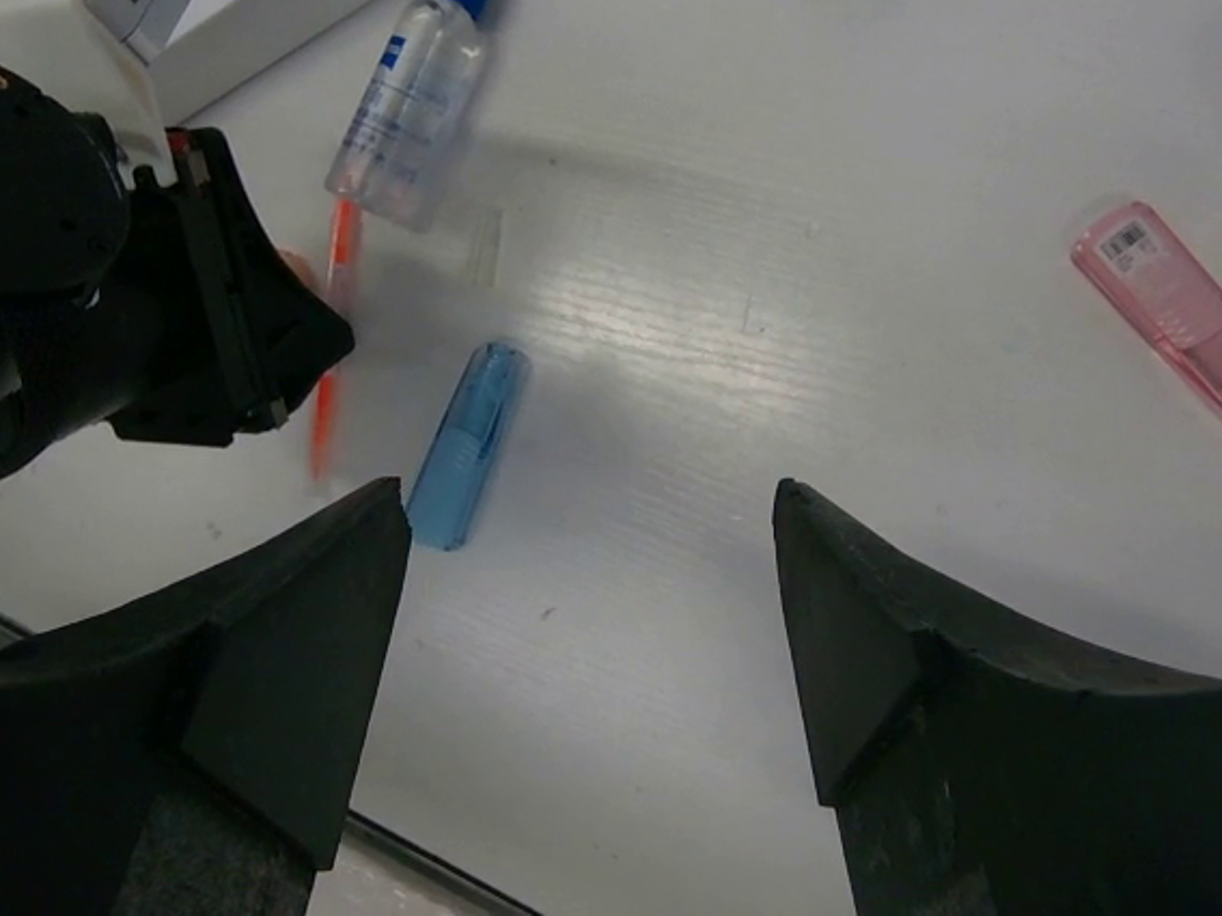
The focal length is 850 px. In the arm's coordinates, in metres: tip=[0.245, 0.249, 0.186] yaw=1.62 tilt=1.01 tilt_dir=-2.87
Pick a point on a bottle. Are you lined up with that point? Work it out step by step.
Bottle: at (425, 76)
Spot straight below the gripper: (758, 492)
Error right in the image: about -0.125 m
Error up in the image: about 0.163 m
Image right, in the arm's axes = (cos(yaw), sin(yaw)) = (cos(1.62), sin(1.62)) = (-0.049, 0.999)
Image up, in the arm's axes = (-sin(yaw), cos(yaw)) = (-0.999, -0.049)
Move = error right * image right + error up * image up = -0.125 * (-0.049, 0.999) + 0.163 * (-0.999, -0.049) = (-0.157, -0.133) m
Goal = tip + move = (0.245, 0.249) + (-0.157, -0.133) = (0.088, 0.116) m
Distance to move = sqrt((-0.157)^2 + (-0.133)^2) = 0.206 m
Lined up (within 0.02 m)? 0.206 >= 0.02, so no
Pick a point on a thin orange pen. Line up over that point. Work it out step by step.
Thin orange pen: at (345, 238)
Spot straight below the gripper: (758, 492)
Error right in the image: about -0.176 m
Error up in the image: about 0.108 m
Image right, in the arm's axes = (cos(yaw), sin(yaw)) = (cos(1.62), sin(1.62)) = (-0.049, 0.999)
Image up, in the arm's axes = (-sin(yaw), cos(yaw)) = (-0.999, -0.049)
Move = error right * image right + error up * image up = -0.176 * (-0.049, 0.999) + 0.108 * (-0.999, -0.049) = (-0.099, -0.181) m
Goal = tip + move = (0.245, 0.249) + (-0.099, -0.181) = (0.146, 0.068) m
Distance to move = sqrt((-0.099)^2 + (-0.181)^2) = 0.206 m
Lined up before moving (within 0.02 m)? 0.206 >= 0.02, so no
